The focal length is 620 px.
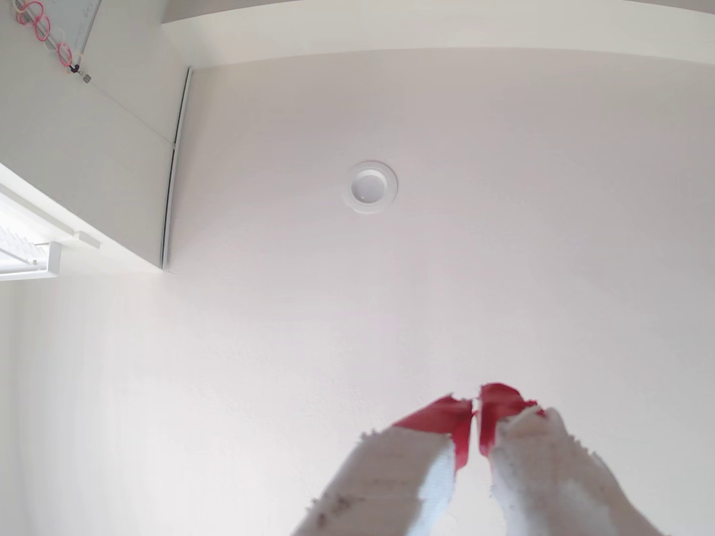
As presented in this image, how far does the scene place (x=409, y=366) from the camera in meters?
0.70

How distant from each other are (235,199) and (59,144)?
0.31m

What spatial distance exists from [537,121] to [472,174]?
11.5cm

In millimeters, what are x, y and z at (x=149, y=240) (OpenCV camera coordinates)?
(-266, -36, 733)

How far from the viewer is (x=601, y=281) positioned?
2.249 feet

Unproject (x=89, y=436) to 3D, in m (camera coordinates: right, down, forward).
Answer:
(-0.393, 0.237, 0.758)

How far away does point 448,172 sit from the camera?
74.9 centimetres

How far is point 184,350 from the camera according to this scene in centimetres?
75.8

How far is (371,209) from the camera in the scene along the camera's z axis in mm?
755

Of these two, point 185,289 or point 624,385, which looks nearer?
point 624,385

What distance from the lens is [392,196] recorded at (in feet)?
2.47

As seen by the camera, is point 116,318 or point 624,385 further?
point 116,318

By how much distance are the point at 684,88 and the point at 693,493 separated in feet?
1.81

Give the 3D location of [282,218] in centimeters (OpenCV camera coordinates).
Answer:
(-9.6, -6.3, 77.3)

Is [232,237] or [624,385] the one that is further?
[232,237]

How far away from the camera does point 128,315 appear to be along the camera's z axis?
30.87 inches

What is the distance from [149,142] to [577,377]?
0.60 m

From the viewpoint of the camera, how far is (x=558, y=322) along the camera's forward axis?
684 mm

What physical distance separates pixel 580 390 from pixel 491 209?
0.24 metres

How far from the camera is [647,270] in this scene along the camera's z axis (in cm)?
67.8

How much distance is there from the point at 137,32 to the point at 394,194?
1.314 ft
